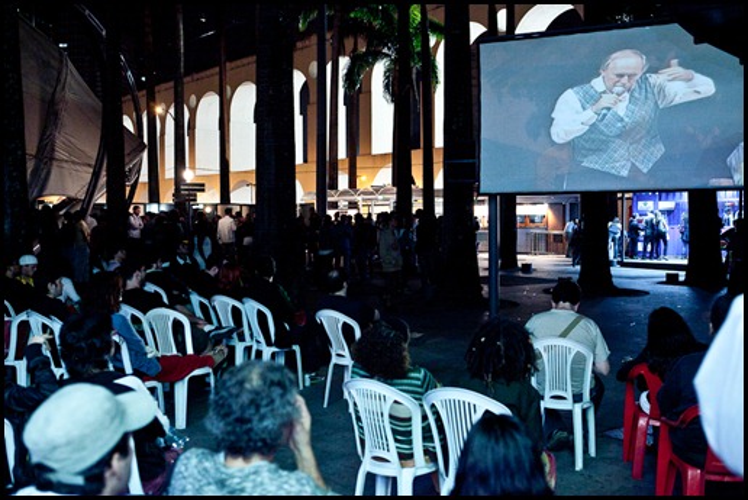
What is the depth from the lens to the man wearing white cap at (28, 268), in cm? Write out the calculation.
Opposite edges: (29, 254), (24, 284)
Actual span across the view ≈ 32.0 cm
Span in pixels = √((29 − 24)² + (284 − 254)²) = 30 px
Focal length ≈ 740 px
Depth = focal length × actual span / span in pixels = 740 × 32.0 / 30 = 789.3 cm
